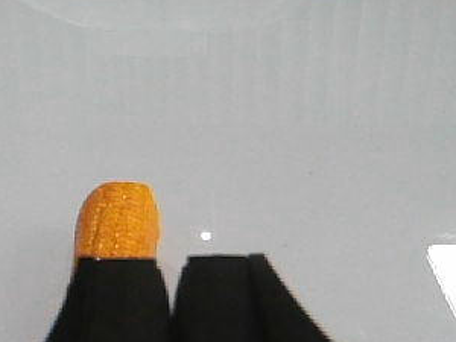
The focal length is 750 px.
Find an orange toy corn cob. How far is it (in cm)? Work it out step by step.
Position in the image: (119, 221)
Endpoints: (78, 220), (160, 220)
Span in pixels = 160 - 78 = 82 px
Physical span ≈ 4.3 cm
Depth = focal length * physical span / span in pixels = 750 * 4.3 / 82 = 39.3 cm
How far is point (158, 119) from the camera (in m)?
0.57
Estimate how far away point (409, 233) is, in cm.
43.9
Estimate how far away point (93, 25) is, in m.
0.77
